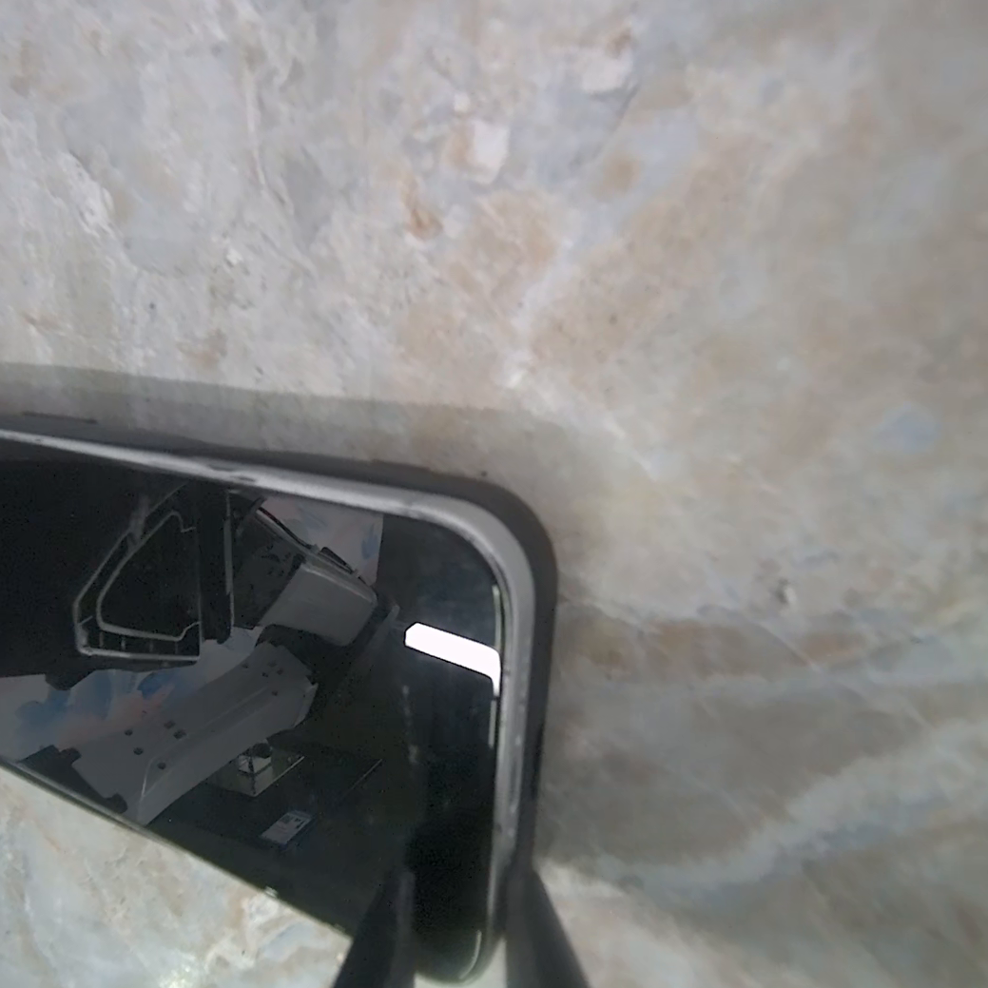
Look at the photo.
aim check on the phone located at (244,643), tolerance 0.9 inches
no
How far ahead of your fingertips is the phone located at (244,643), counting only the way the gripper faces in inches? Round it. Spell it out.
one inch
